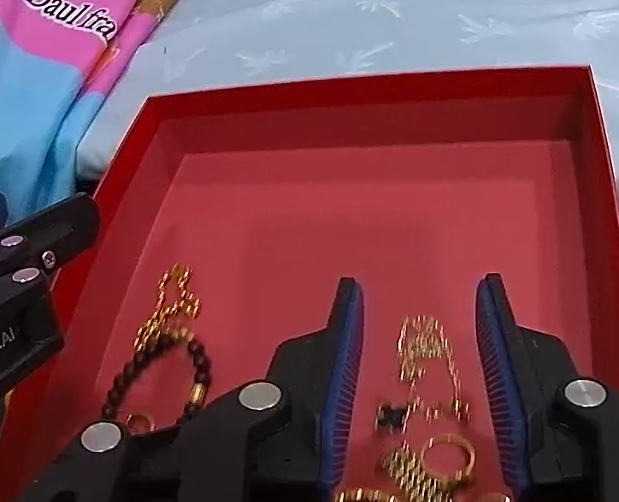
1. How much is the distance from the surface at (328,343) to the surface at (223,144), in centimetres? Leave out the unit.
23.2
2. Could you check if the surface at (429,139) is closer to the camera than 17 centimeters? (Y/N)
N
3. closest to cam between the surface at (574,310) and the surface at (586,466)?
surface at (586,466)
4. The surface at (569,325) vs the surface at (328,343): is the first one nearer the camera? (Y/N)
N
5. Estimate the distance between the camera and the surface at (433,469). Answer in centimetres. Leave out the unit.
18.7
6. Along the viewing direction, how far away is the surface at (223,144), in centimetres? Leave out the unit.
31.1
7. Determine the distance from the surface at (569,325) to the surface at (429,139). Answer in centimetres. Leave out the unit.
12.3
